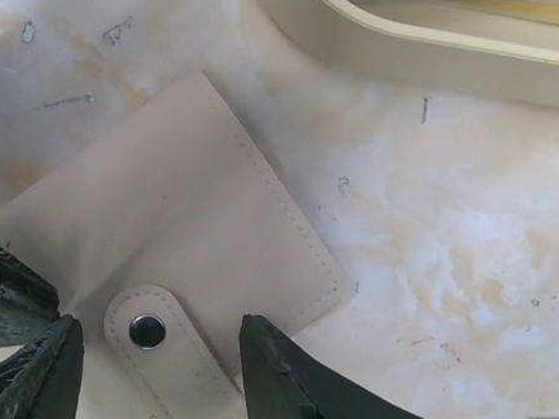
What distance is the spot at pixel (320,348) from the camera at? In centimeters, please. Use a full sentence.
The spot at pixel (320,348) lies at roughly 16.8 cm from the camera.
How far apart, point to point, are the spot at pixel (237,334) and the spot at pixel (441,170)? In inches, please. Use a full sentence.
The spot at pixel (237,334) and the spot at pixel (441,170) are 3.0 in apart.
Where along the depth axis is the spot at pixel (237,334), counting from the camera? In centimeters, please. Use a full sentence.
The depth of the spot at pixel (237,334) is 15.3 cm.
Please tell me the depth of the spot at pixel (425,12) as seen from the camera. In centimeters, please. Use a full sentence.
From the lens, the spot at pixel (425,12) is about 16.7 cm away.
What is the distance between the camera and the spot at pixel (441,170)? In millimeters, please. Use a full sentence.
The distance between the lens and the spot at pixel (441,170) is 171 mm.
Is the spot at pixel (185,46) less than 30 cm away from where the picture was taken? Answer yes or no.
yes
